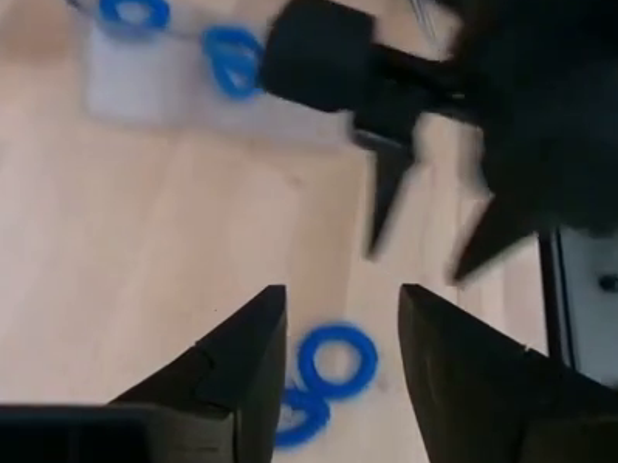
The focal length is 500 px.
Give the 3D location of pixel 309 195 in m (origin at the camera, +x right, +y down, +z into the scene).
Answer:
(0.000, -0.027, 0.378)

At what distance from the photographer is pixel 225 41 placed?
1.254 feet

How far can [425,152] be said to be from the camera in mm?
452

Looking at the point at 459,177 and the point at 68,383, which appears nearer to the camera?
the point at 68,383

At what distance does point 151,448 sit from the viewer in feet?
0.12

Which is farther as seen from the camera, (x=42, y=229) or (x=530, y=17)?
(x=42, y=229)

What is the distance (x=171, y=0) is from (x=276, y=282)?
0.833 feet

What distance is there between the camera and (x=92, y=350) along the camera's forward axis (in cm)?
27.1

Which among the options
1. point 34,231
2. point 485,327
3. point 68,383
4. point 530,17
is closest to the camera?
point 485,327

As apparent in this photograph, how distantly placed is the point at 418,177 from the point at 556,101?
0.29 meters

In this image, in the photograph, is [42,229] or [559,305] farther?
[559,305]

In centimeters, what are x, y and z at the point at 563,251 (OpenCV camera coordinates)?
(23.4, 1.8, 46.8)

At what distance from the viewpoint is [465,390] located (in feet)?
0.26

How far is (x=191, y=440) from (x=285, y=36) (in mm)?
157

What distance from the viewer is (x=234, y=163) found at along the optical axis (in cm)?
36.3

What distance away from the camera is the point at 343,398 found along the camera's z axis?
31.8 centimetres

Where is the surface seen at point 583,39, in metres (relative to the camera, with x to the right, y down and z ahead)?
(0.082, -0.058, 0.151)

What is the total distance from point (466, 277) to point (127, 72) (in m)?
0.28

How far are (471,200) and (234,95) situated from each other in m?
0.23

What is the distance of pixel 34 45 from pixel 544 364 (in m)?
0.38

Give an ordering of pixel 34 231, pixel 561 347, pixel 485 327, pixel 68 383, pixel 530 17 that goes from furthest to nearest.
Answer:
1. pixel 561 347
2. pixel 34 231
3. pixel 68 383
4. pixel 530 17
5. pixel 485 327

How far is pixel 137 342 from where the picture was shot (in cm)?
28.2

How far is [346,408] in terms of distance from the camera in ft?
1.04
